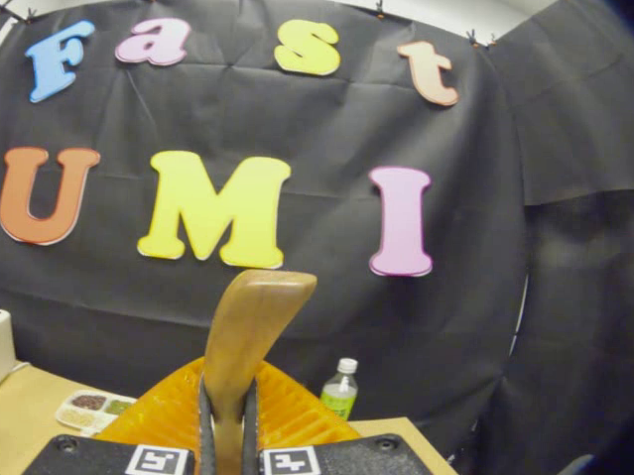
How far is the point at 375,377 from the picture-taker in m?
0.758

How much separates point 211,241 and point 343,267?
12.64 inches

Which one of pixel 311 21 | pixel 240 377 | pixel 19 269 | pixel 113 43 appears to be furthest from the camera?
pixel 311 21

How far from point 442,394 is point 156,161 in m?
1.057

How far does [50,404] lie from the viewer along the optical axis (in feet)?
1.226

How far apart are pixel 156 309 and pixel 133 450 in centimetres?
70.1

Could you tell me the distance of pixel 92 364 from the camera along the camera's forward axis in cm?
59.7

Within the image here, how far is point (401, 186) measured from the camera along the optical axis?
0.804 m

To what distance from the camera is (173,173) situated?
707 millimetres

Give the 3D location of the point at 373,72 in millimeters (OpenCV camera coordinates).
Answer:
(206, -546, 842)

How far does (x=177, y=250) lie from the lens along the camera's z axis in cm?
69.8

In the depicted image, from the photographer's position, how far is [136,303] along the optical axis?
65.0 centimetres

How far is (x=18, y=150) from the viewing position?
55.0 centimetres

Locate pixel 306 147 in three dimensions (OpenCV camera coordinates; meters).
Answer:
(-0.019, -0.260, 0.797)

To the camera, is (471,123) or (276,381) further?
(471,123)

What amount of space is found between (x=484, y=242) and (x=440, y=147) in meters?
0.315

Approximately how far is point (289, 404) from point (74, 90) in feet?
3.244

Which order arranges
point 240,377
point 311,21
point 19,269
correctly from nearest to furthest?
1. point 240,377
2. point 19,269
3. point 311,21

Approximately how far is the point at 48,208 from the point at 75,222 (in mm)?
97

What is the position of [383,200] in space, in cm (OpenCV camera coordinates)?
(17.1, -10.1, 79.4)

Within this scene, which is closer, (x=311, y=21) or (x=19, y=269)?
(x=19, y=269)

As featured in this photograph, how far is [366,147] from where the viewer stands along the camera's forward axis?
2.668 ft

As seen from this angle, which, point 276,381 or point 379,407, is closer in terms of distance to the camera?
point 276,381
